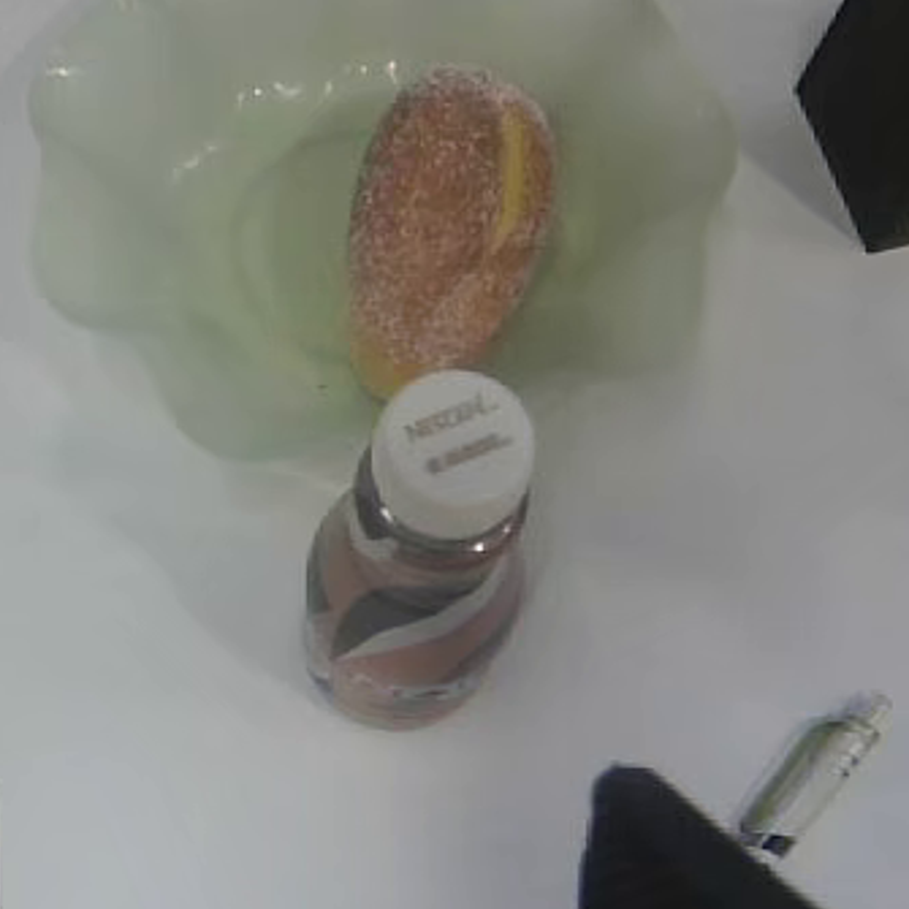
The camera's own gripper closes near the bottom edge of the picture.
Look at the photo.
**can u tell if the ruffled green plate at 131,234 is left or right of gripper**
Left

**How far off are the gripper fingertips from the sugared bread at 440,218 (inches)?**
12.0 in

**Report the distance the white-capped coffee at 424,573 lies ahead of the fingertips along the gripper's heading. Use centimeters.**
16.4 cm

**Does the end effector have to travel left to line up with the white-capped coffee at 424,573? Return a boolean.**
False

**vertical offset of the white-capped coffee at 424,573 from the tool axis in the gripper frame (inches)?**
1.7 in down

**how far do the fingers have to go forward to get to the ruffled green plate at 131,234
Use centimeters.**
33.9 cm

